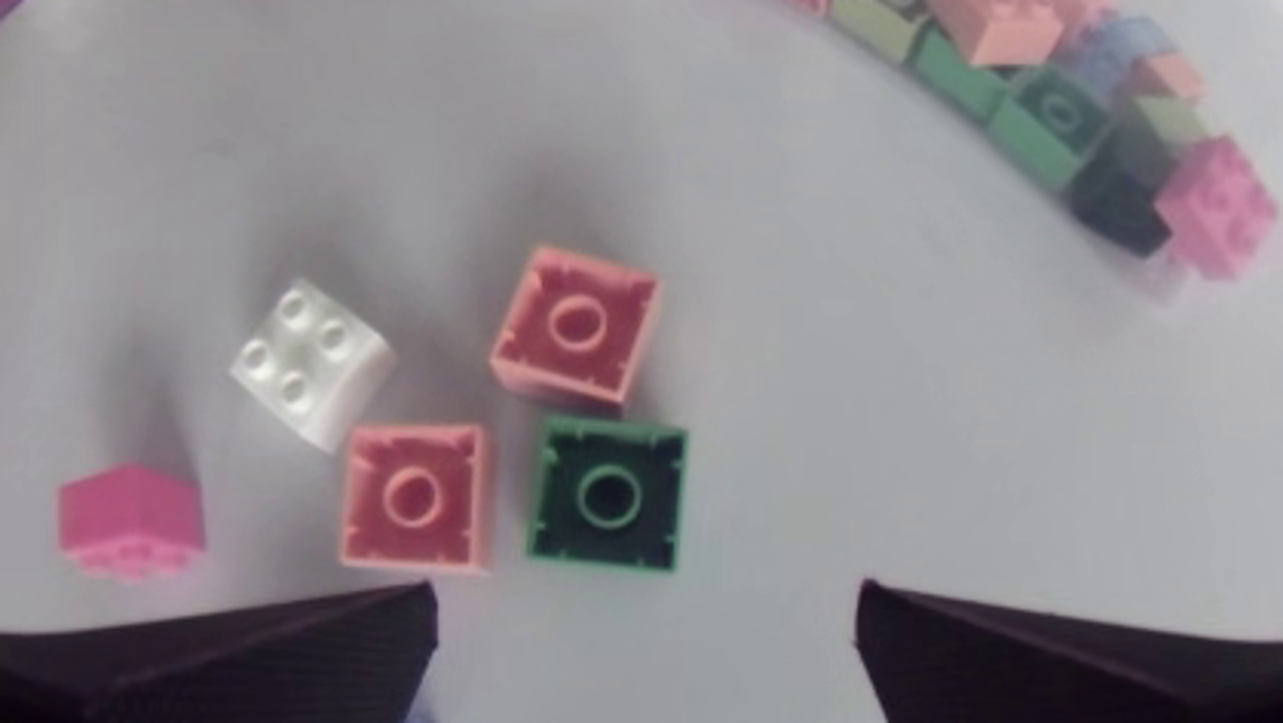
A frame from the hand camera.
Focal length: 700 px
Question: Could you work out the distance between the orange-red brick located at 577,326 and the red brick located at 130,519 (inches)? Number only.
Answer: 4.8

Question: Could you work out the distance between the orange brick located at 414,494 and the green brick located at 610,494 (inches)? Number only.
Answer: 1.7

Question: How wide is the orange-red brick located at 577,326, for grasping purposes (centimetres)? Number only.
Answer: 3.2

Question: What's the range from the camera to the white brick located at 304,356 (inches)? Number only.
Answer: 6.1

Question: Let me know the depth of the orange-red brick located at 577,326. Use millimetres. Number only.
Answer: 161

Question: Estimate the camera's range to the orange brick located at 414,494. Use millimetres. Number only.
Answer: 149

